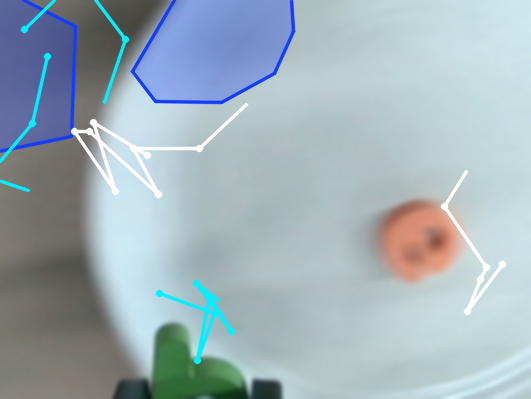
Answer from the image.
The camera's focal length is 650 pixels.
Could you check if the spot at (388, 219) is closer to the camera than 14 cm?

no

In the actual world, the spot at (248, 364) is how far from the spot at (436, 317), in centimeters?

6.8 cm

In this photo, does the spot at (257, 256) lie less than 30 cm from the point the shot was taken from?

yes

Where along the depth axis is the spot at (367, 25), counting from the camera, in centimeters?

19.1 cm

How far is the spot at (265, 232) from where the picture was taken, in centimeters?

21.3 cm

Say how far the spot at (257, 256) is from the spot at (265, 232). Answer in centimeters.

0.9 cm

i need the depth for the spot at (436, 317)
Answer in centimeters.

23.1 cm

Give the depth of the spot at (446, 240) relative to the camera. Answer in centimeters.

21.2 cm

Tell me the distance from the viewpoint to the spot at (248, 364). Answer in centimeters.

22.7 cm

